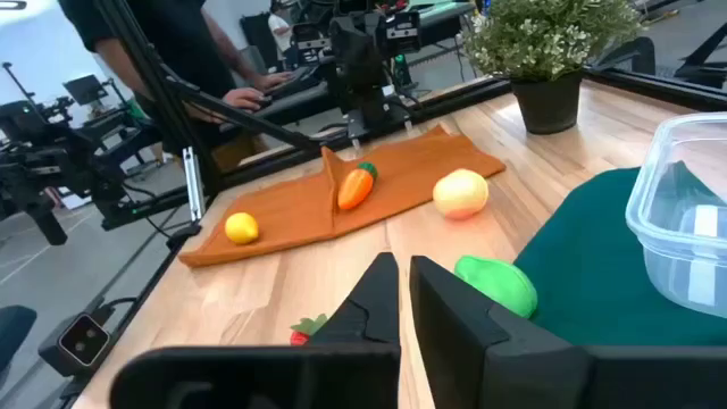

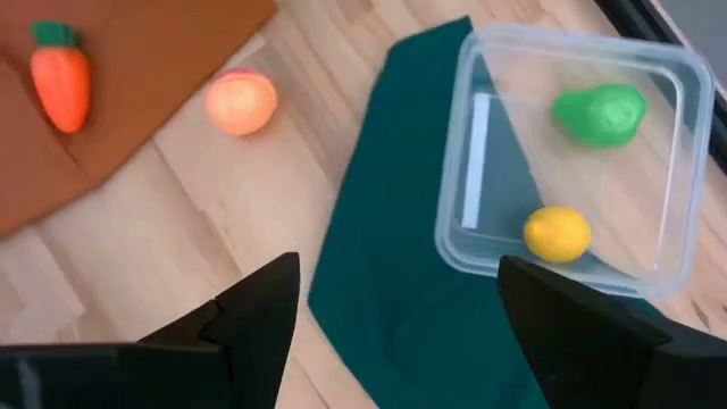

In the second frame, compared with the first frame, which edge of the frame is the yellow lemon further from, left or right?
Left
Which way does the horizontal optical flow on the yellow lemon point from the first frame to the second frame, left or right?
Right
